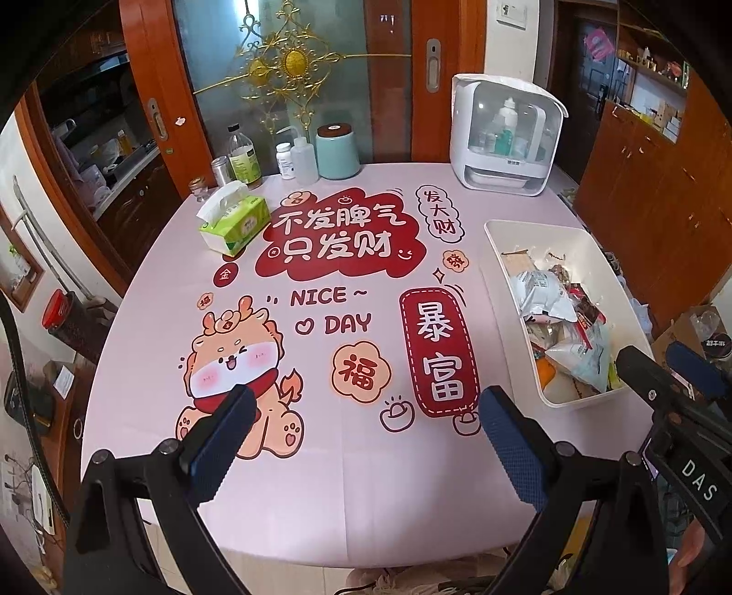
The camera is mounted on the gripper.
Say whether the spot at pixel (x=143, y=349) sits closer to the lens than the spot at pixel (x=252, y=190) does. Return a boolean.
True
The spot at pixel (x=309, y=254) — depth? Answer in a sentence.
The z-distance from the camera to the spot at pixel (x=309, y=254) is 521 millimetres.
What depth does the camera see the spot at pixel (x=347, y=200) at? Answer in a sentence.
Looking through the camera, the spot at pixel (x=347, y=200) is about 623 millimetres away.
